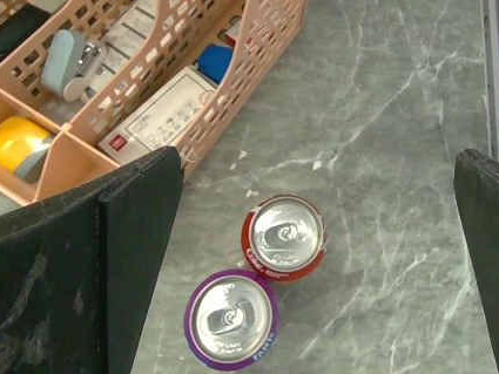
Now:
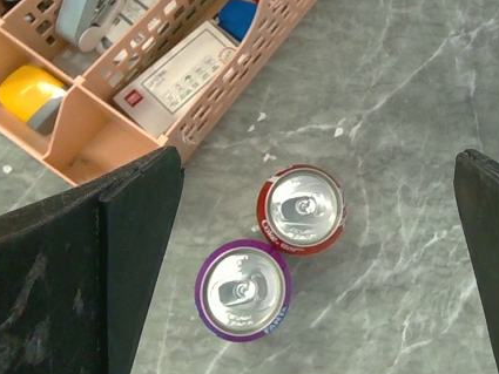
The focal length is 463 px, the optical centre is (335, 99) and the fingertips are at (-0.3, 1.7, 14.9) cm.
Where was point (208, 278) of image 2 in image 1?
[197, 307]
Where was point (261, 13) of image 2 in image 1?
[237, 56]
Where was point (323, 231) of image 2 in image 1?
[306, 255]
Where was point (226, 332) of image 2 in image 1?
[215, 360]
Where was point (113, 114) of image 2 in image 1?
[99, 157]
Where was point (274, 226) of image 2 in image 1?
[258, 254]
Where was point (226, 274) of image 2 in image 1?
[213, 304]
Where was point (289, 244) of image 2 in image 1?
[273, 270]
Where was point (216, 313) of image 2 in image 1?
[206, 342]
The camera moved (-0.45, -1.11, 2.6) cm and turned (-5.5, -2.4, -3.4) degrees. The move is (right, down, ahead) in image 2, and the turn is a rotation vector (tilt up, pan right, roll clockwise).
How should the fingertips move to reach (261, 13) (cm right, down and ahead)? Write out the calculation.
In image 1: (237, 56)
Lens distortion: small
Corrected for the turn = (237, 56) rotated by (5.5, 2.4, 3.4) degrees = (260, 6)
Parallax in y = 6 - 13 = -7 px, too small to triangulate
Estimated depth ≈ 36.7 cm
Right of the camera = (x - centre x) × depth / focal length = (261 - 335) × 36.7 / 463 = -5.9 cm
Down from the camera = (y - centre y) × depth / focal length = (13 - 99) × 36.7 / 463 = -6.8 cm
From the fingertips = (right, down, depth) - fingertips = (-5.9, -6.8, 36.7) - (-0.3, 1.7, 14.9) = (-5.6, -8.5, 21.8) cm
Between the fingers? no
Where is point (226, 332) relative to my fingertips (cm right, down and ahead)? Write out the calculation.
In image 1: (215, 360)
Lens distortion: small
Corrected for the turn = (215, 360) rotated by (5.5, 2.4, 3.4) degrees = (227, 296)
Parallax in y = 296 - 332 = -36 px
Pixels from centre = 296 - 99 = 197 px
Depth = (focal length × move down - pixels from centre × move ahead) / parallax = (463 × (-1.11) - 197 × 2.6) / (-36) = (-513.93 - 512.2) / (-36) = -1026.13 / (-36) = 28.5 cm
Right of the camera = (x - centre x) × depth / focal length = (226 - 335) × 28.5 / 463 = -6.7 cm
Down from the camera = (y - centre y) × depth / focal length = (332 - 99) × 28.5 / 463 = 14.3 cm
From the fingertips = (right, down, depth) - fingertips = (-6.7, 14.3, 28.5) - (-0.3, 1.7, 14.9) = (-6.4, 12.6, 13.6) cm
Between the fingers? no
